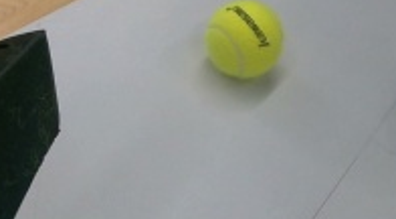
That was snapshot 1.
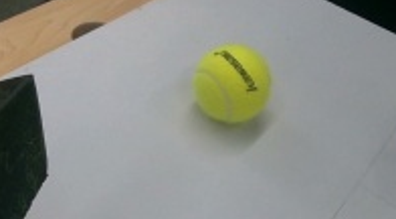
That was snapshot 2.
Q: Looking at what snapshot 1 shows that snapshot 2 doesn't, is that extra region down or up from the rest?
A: down
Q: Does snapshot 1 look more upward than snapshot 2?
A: no
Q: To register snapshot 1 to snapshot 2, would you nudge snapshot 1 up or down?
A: down
